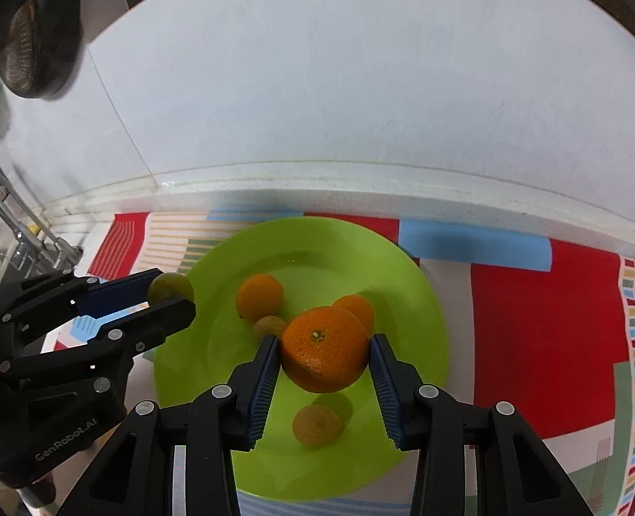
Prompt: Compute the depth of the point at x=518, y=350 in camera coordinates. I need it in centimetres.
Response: 15.4 cm

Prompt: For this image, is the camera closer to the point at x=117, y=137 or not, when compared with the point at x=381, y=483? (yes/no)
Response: no

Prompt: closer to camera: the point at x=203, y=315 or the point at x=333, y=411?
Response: the point at x=333, y=411

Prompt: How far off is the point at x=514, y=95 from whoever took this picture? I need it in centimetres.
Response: 12.0 cm

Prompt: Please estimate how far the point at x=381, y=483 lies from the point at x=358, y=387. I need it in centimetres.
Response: 7.1 cm

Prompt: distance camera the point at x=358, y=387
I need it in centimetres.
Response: 15.9 cm

